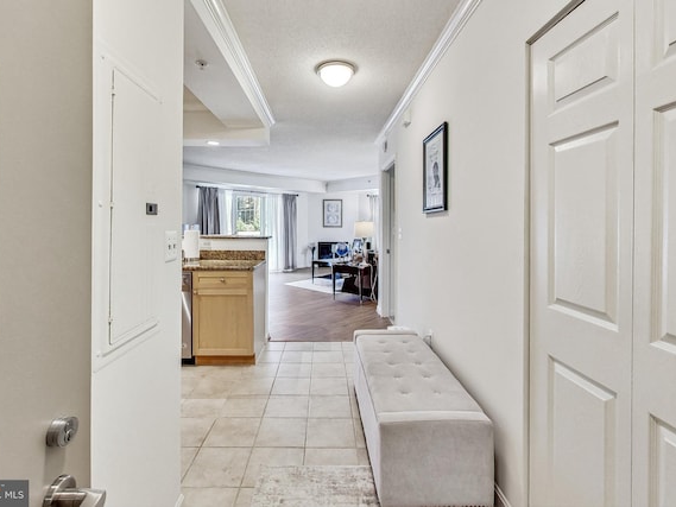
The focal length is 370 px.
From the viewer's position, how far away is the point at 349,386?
9.77 feet

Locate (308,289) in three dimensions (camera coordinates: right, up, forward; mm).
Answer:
(-627, -746, 7644)

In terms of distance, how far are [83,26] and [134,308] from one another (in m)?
0.84

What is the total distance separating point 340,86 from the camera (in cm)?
311

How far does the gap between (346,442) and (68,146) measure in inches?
83.6

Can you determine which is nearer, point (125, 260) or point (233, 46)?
point (125, 260)

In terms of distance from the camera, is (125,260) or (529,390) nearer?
(125,260)

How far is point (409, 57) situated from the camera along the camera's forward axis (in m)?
2.75

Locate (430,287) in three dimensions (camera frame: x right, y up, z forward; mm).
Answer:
(703, -263, 2815)

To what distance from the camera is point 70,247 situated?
1.83 ft

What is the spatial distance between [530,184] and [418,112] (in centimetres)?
192

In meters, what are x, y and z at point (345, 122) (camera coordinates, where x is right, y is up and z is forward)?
(0.08, 1.59, 4.45)

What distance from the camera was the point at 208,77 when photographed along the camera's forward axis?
2.71 metres

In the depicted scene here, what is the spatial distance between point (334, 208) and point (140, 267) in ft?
32.3

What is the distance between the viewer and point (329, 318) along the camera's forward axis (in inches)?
206

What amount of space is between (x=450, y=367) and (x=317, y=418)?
939 mm

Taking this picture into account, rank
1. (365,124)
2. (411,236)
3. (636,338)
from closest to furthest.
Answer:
(636,338) < (411,236) < (365,124)

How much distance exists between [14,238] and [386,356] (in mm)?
2068

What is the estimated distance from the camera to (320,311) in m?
5.65

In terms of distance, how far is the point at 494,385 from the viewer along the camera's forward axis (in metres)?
1.75

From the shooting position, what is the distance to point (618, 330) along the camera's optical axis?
1.06 metres

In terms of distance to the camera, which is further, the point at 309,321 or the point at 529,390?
the point at 309,321

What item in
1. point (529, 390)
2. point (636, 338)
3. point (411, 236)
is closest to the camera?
point (636, 338)
